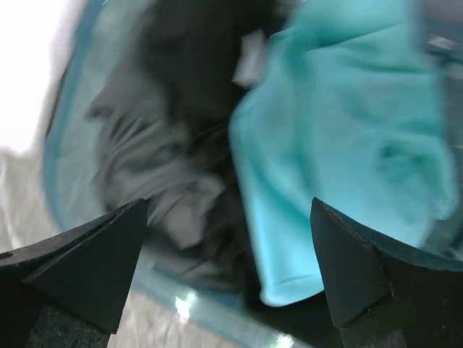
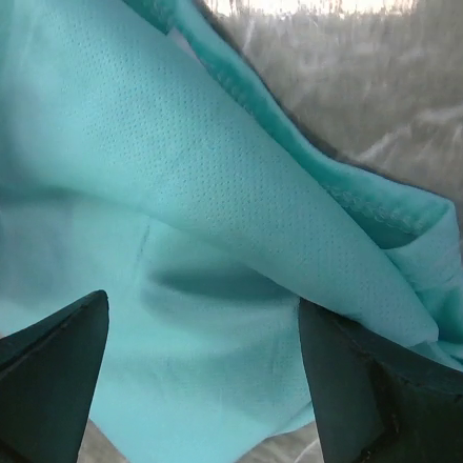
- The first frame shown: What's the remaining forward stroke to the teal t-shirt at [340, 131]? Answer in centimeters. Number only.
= 6.7
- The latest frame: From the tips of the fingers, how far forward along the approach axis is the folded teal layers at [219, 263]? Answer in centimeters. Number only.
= 1.4
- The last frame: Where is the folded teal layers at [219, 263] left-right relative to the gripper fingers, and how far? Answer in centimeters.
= 0.6 to the right
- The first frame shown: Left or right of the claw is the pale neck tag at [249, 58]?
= right
